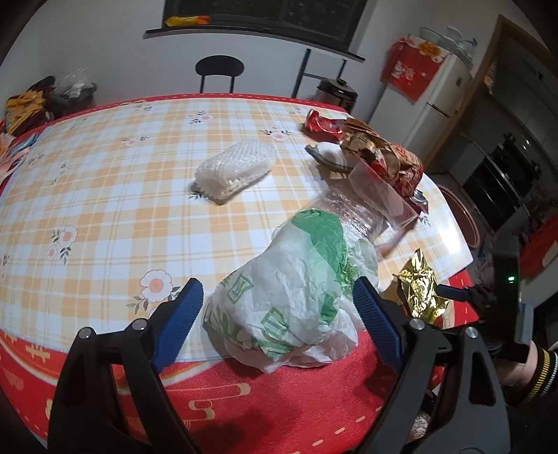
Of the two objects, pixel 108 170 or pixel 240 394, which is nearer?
pixel 240 394

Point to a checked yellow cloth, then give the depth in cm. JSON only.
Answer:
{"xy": [105, 182], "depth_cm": 26.5}

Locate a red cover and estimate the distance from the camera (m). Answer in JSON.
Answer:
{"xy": [279, 402], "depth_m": 0.162}

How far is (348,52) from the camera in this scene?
48.17 inches

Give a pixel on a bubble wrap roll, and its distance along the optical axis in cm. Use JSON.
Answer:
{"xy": [237, 168], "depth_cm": 27.2}

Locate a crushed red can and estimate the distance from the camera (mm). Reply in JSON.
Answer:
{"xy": [321, 122], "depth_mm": 462}

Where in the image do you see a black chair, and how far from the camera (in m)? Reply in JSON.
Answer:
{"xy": [220, 70], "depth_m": 0.846}

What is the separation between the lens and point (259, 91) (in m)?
1.31

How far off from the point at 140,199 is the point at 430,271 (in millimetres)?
460

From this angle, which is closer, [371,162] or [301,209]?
[371,162]

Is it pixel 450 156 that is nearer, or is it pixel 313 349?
pixel 313 349

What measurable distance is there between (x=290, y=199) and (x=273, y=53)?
4.333ft

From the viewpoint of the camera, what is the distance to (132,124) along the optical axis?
0.37 meters

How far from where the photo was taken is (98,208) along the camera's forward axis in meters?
0.23

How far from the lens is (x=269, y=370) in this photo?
0.493 ft

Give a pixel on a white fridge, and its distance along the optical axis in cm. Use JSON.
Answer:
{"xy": [432, 94], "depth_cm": 106.5}

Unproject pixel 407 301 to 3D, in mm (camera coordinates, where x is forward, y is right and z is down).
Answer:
(241, 174, 105)

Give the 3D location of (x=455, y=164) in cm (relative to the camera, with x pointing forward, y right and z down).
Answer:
(239.7, 271.1, -91.8)

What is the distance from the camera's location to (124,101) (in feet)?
1.45

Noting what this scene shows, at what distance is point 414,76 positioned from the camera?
1.13 m

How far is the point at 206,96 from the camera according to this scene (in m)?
0.51

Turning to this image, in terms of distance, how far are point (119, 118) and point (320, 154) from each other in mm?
501

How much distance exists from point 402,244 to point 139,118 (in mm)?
623
